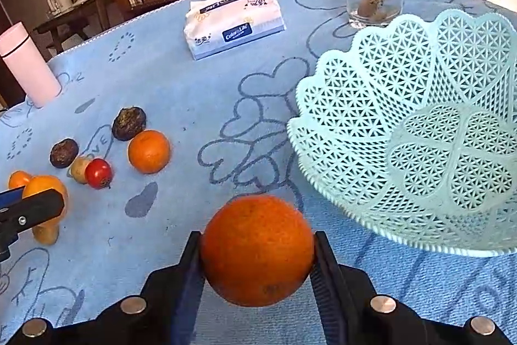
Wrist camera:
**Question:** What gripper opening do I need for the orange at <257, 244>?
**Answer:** 36 millimetres

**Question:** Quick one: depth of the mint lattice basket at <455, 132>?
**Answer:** 215 millimetres

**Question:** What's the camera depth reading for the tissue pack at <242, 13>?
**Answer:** 402 millimetres

